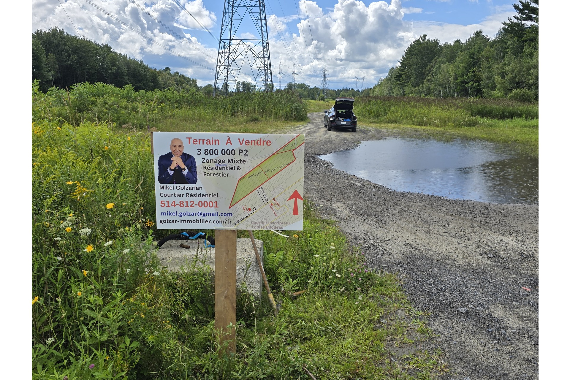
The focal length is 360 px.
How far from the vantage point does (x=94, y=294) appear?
7.52ft

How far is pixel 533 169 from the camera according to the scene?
35.6 ft

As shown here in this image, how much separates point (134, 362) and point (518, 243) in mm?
5172

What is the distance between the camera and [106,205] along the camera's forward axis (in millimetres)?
2926

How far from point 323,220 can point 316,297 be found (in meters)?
2.57

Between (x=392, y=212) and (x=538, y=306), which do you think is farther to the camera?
(x=392, y=212)

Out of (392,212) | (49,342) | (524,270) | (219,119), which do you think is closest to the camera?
(49,342)

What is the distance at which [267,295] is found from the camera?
3.25 metres

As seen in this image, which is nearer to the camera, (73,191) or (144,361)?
(144,361)

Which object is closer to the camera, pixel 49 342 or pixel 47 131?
pixel 49 342

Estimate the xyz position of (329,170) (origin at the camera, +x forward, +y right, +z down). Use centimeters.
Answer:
(1022, 126, -56)

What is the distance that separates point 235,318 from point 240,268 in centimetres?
70

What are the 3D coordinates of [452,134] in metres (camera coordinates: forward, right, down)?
(20.28, 9.36, -3.13)

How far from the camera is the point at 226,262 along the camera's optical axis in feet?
8.30

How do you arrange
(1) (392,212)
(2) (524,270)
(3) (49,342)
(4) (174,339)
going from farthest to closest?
(1) (392,212)
(2) (524,270)
(4) (174,339)
(3) (49,342)

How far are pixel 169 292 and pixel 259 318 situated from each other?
778 mm

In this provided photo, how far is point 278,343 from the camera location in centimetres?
277

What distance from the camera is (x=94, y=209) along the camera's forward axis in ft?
9.52

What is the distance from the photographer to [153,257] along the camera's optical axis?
2527mm

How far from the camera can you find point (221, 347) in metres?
2.43

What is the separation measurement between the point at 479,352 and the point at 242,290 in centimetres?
192

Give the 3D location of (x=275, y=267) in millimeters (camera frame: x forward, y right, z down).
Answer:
(3719, -93, 789)

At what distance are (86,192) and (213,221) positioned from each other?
126 centimetres
